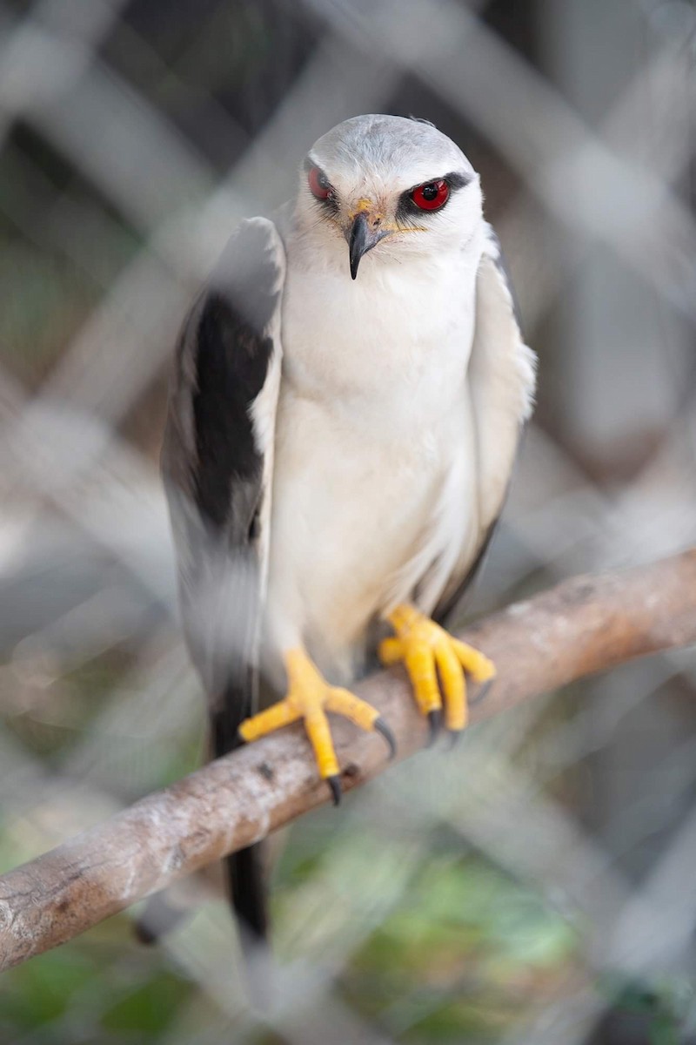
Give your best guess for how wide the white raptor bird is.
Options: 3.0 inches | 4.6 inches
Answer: 4.6 inches
